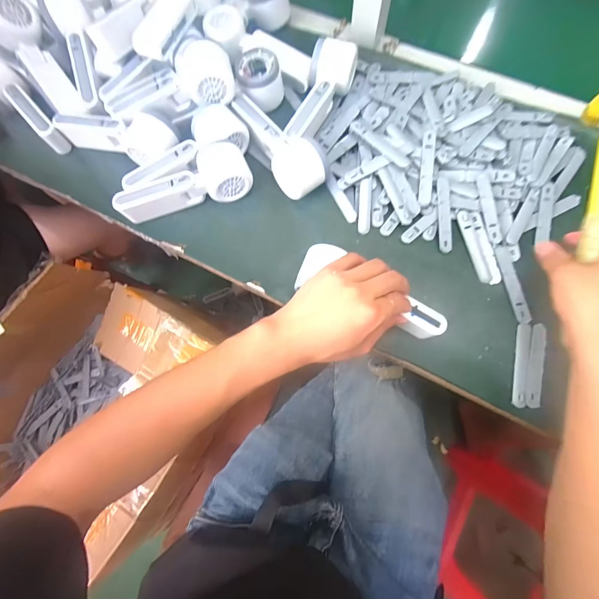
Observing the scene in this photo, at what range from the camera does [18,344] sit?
572mm

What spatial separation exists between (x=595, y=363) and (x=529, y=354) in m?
0.101

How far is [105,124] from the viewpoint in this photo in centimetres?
41.0

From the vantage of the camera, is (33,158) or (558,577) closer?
(558,577)

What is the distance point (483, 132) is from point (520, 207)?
110 mm

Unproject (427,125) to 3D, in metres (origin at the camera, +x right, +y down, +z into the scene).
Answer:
(0.170, -0.231, 0.422)

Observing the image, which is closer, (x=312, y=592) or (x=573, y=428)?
(x=573, y=428)

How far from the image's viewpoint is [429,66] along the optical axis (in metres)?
0.455

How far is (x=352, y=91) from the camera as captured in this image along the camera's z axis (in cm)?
45.6

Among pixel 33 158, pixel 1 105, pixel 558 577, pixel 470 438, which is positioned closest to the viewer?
pixel 558 577

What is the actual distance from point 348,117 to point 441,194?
16.7 cm

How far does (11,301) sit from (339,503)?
22.43 inches

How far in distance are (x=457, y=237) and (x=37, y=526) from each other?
489 mm

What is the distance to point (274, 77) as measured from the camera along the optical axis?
1.395 ft

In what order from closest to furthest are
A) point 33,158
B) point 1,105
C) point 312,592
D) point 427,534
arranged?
point 312,592
point 427,534
point 1,105
point 33,158

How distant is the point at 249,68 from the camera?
0.423 meters

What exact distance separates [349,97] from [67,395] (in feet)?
2.635

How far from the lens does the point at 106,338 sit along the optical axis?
646 millimetres

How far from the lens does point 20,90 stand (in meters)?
0.433

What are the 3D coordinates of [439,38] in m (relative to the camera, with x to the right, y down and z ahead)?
(0.467, -0.869, 1.056)

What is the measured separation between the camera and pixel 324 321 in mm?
291

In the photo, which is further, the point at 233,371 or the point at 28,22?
the point at 28,22

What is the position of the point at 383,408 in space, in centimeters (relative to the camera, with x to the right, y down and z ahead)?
(11.9, 15.4, 45.0)
